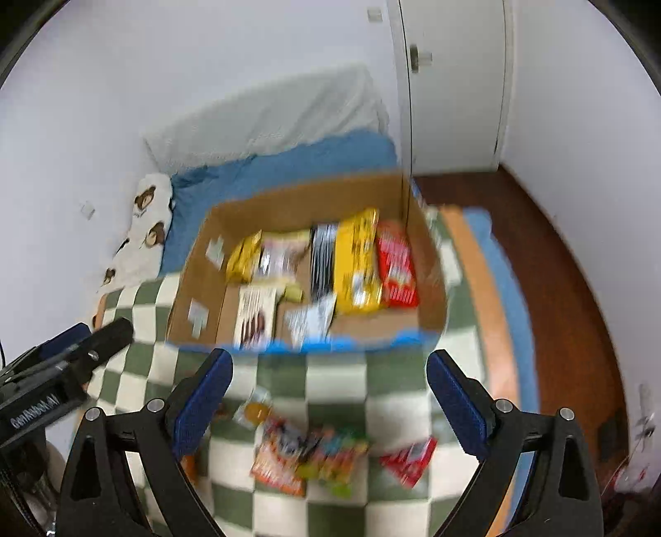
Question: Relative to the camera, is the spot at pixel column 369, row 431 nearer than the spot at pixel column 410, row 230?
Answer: Yep

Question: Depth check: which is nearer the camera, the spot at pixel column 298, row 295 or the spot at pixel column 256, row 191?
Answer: The spot at pixel column 298, row 295

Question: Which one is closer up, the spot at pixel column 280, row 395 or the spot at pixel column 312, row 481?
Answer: The spot at pixel column 312, row 481

